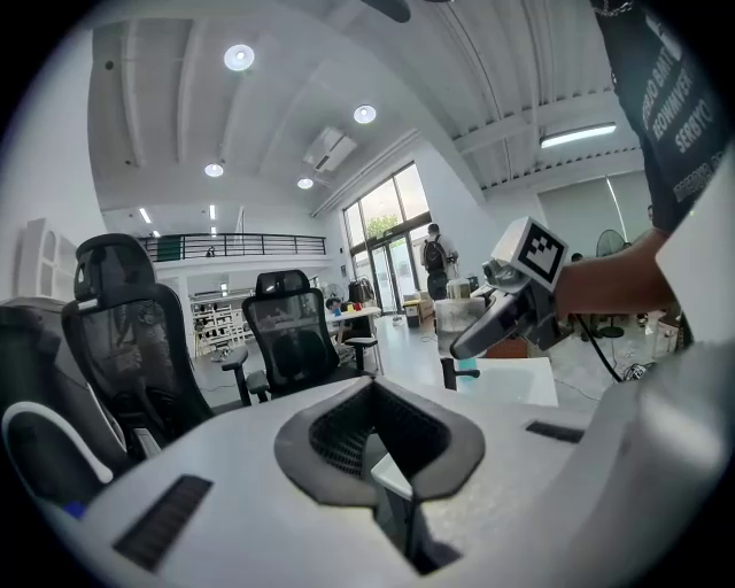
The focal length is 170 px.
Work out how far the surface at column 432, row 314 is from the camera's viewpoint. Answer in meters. The depth is 4.256 m.
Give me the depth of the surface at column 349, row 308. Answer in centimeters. Somewhere near 177.6 cm.
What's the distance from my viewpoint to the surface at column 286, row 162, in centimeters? It's about 468.2 cm away.
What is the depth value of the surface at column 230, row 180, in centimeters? That's 448.1 cm.
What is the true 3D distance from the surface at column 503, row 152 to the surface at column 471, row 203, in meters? About 1.526 m.
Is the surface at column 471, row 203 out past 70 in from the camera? Yes
